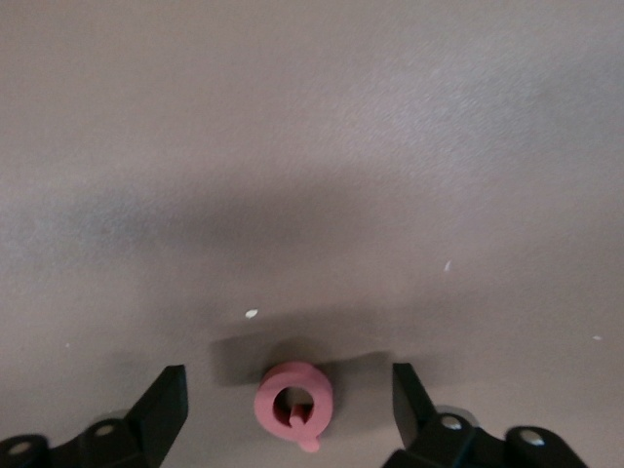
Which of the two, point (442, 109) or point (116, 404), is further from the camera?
Point (116, 404).
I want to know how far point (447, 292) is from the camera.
0.154 meters.
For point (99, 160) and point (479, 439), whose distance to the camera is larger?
Point (99, 160).
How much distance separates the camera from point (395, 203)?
0.149 meters.
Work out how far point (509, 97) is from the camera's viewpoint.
0.140 meters.
